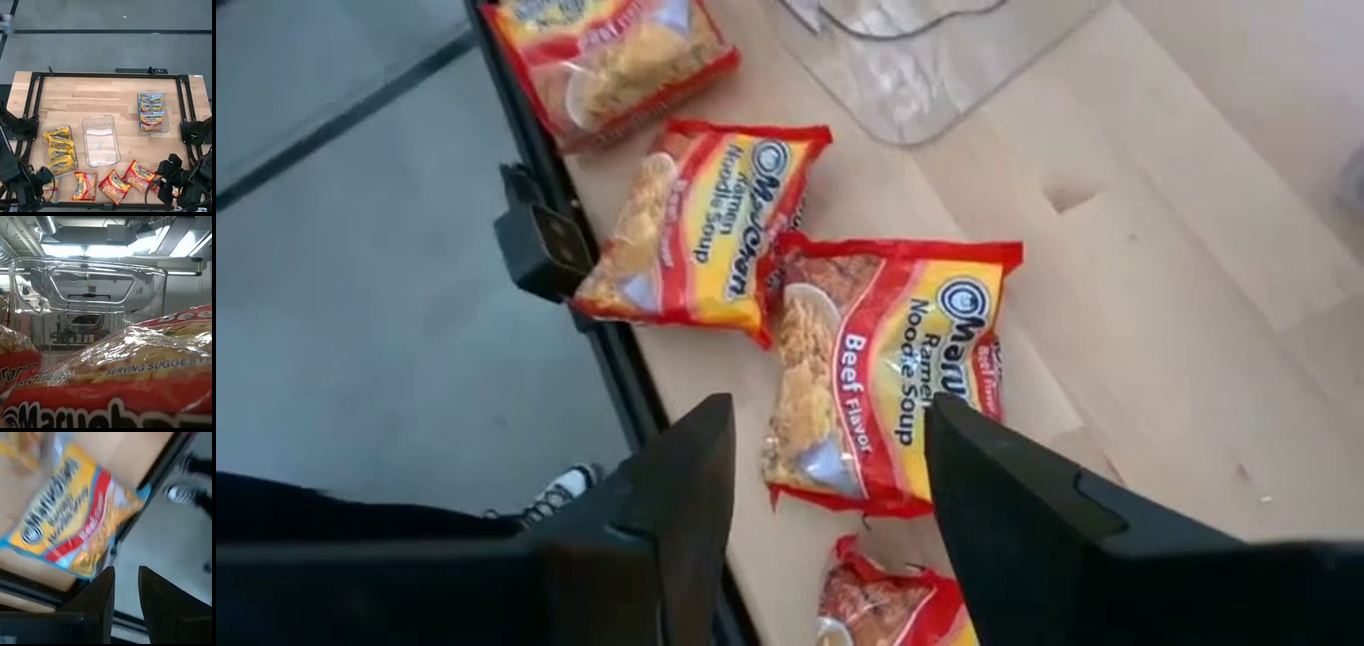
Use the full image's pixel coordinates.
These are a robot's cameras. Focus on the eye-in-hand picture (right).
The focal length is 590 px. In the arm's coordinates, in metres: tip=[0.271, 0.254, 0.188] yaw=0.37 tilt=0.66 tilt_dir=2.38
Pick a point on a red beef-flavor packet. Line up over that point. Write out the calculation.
Red beef-flavor packet: pixel (889, 366)
Going straight down, the gripper lands at: (933, 446)
Error right in the picture: about -0.013 m
Error up in the picture: about 0.034 m
Picture right, in the arm's axes = (cos(yaw), sin(yaw)) = (cos(0.37), sin(0.37)) = (0.932, 0.362)
Picture up, in the arm's axes = (-sin(yaw), cos(yaw)) = (-0.362, 0.932)
Move = error right * picture right + error up * picture up = -0.013 * (0.932, 0.362) + 0.034 * (-0.362, 0.932) = (-0.024, 0.027) m
Target = tip + move = (0.271, 0.254) + (-0.024, 0.027) = (0.247, 0.281) m
Distance to move = sqrt((-0.024)^2 + 0.027^2) = 0.036 m
Lined up before the move (within 0.02 m)? 0.036 >= 0.02, so no
